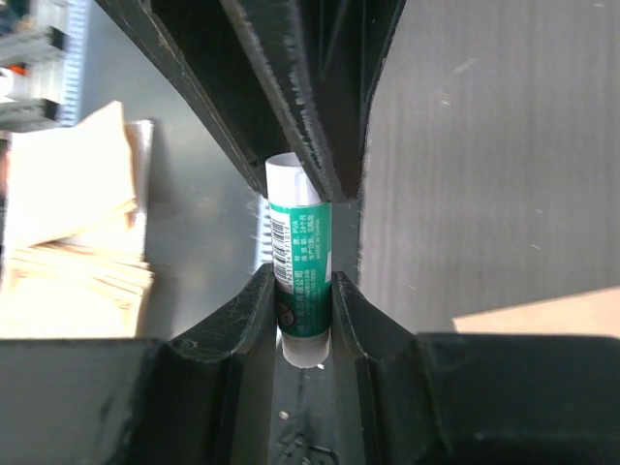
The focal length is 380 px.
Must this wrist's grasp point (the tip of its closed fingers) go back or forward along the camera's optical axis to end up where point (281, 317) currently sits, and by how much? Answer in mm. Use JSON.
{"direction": "back", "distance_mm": 23}

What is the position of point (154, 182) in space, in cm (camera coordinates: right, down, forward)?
(-21.9, -6.9, 52.9)

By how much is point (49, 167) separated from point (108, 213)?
5.77 inches

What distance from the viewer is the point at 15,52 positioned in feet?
2.032

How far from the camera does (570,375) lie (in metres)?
0.033

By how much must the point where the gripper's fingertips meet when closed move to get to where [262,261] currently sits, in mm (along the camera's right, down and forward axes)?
(-57, 17, 314)

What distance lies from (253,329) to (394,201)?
1.141 feet

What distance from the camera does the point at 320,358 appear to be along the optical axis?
0.436ft

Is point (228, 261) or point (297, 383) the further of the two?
point (228, 261)

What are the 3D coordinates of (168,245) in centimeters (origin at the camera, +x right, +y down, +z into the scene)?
(-19.4, 1.8, 51.3)

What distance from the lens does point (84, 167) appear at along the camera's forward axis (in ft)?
1.740

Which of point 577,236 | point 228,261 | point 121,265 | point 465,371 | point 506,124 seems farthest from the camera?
point 121,265

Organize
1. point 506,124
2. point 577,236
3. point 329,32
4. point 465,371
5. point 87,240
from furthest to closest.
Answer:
point 87,240 > point 506,124 > point 577,236 > point 329,32 > point 465,371

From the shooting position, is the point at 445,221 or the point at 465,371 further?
the point at 445,221

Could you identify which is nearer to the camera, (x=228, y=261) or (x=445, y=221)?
(x=445, y=221)

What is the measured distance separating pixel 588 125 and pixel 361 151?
36.8 centimetres

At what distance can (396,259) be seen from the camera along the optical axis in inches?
16.13

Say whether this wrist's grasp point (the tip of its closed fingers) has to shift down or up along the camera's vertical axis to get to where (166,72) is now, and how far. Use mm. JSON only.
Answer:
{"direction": "up", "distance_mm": 56}

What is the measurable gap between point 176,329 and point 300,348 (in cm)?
42.0

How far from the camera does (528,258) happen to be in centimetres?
36.6

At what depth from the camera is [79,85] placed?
593 millimetres

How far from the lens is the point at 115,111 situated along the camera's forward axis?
0.509 meters

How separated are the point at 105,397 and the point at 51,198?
0.644 metres

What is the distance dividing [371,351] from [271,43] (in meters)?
0.059

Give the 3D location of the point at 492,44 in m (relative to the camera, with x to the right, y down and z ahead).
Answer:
(0.188, -0.195, 0.389)

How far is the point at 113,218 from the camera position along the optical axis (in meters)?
0.520

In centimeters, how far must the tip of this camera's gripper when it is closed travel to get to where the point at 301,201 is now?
5.1
